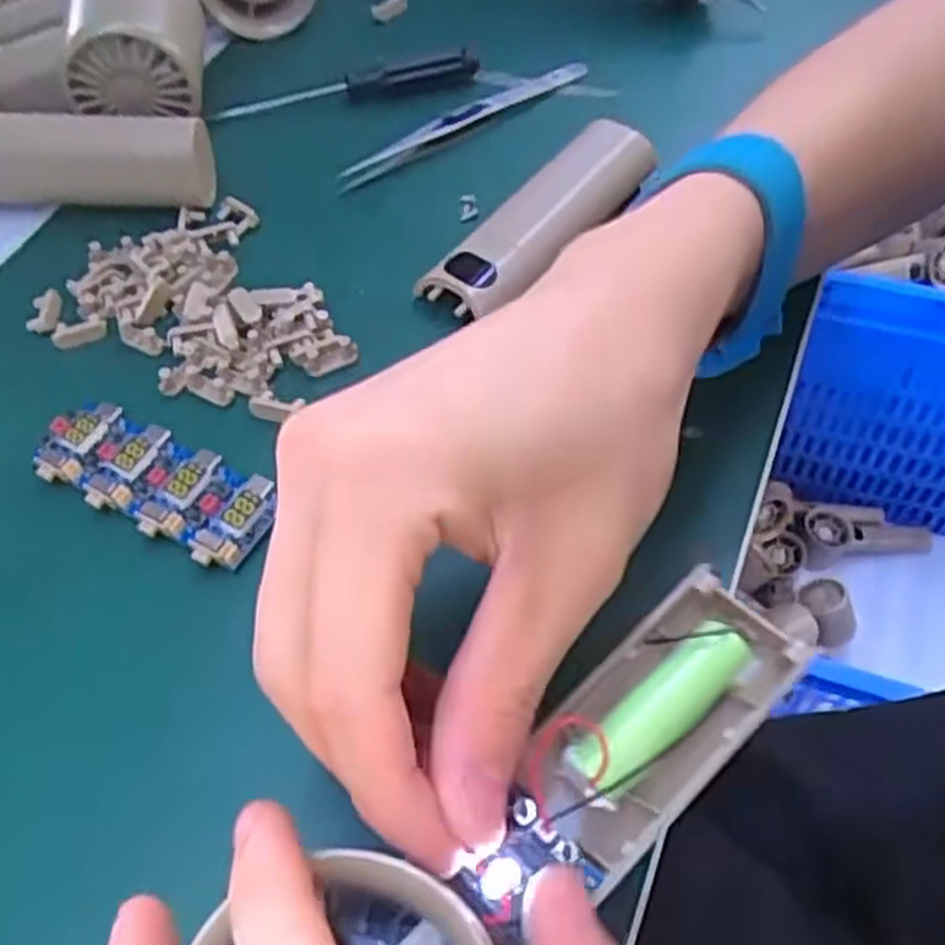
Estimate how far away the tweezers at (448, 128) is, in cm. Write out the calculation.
Edges: (339, 182), (583, 63)
Actual span across the line of sight: about 11.9 cm
Span in the image = sqrt((583 - 339)^2 + (182 - 63)^2) = 271 px
Focal length: about 870 px
Depth = focal length * actual span / span in the image = 870 * 11.9 / 271 = 38.2 cm
